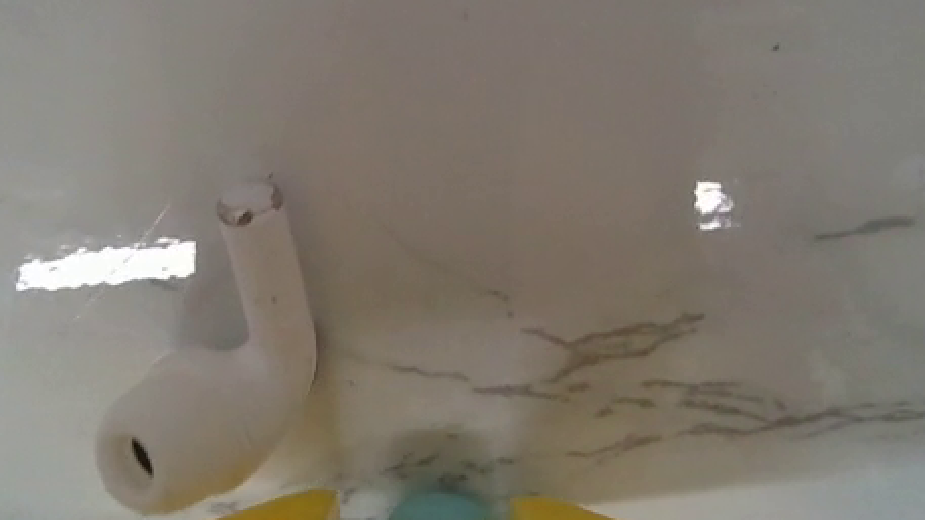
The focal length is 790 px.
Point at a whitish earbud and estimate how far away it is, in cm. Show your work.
Pixel: (211, 411)
Edges: (149, 513), (292, 245)
Size in the image = √((292 - 149)² + (513 - 245)²) = 304 px
Real size ≈ 2.7 cm
Distance = focal length · real size / size in the image = 790 · 2.7 / 304 = 7.0 cm
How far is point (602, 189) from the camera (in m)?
0.07
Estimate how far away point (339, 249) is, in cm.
7.9
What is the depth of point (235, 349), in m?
0.09
